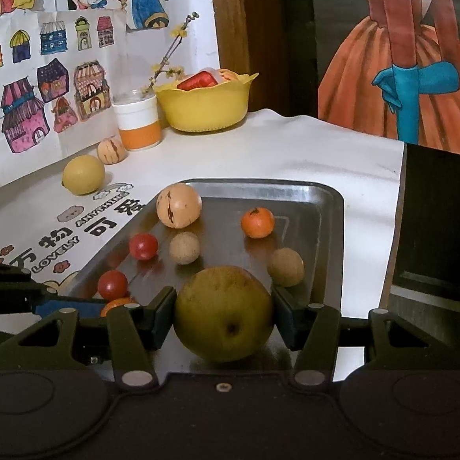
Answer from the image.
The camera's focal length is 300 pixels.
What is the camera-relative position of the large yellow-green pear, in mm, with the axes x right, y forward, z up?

(0, 113, -36)

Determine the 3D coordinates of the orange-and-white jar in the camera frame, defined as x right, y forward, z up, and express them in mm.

(-151, 484, 174)

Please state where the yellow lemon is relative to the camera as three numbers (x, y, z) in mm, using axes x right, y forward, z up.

(-188, 359, 65)

